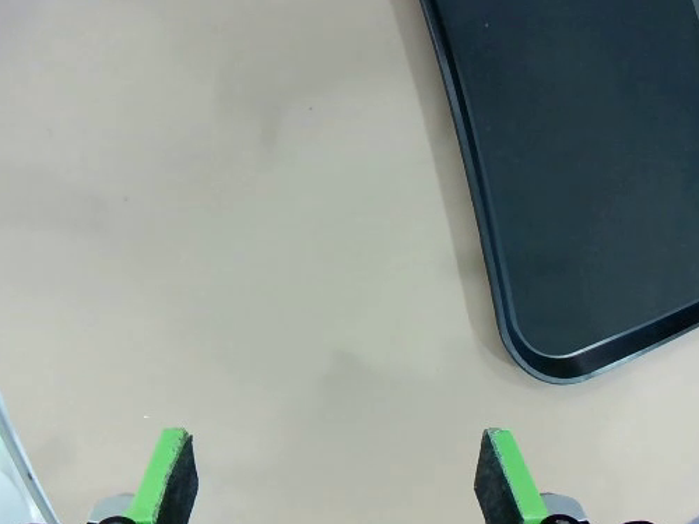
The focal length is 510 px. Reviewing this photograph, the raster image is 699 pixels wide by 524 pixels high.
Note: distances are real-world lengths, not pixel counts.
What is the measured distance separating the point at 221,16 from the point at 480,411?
0.292 meters

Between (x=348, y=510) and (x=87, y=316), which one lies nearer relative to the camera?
(x=87, y=316)

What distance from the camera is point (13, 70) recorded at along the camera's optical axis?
0.243 m

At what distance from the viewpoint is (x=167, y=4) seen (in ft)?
0.836

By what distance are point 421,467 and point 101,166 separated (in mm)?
273

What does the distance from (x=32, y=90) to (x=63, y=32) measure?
0.039 metres

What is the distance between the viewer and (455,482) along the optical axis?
12.46 inches

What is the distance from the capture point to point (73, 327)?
0.267 metres

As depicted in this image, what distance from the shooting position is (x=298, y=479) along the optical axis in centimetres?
29.8

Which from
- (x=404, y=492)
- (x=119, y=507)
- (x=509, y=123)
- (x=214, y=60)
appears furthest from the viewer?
(x=404, y=492)

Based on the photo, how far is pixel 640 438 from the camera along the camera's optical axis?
1.124ft

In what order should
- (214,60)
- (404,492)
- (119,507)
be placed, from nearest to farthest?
(119,507) < (214,60) < (404,492)

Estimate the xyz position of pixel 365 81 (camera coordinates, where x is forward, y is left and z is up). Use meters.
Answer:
(0.278, -0.009, 0.104)

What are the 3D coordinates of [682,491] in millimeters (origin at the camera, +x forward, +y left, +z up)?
(363, -314, -208)

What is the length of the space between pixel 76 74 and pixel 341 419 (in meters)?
0.263

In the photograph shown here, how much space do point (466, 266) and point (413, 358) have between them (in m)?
0.065

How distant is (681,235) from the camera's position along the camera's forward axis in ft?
1.055

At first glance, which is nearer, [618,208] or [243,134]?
[243,134]

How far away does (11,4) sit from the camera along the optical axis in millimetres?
236

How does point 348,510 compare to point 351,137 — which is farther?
point 348,510

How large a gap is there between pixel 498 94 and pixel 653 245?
15.9cm

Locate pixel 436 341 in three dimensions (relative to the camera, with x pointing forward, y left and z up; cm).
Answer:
(30.2, -5.3, -4.8)

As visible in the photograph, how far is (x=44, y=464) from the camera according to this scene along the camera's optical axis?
27.1 cm
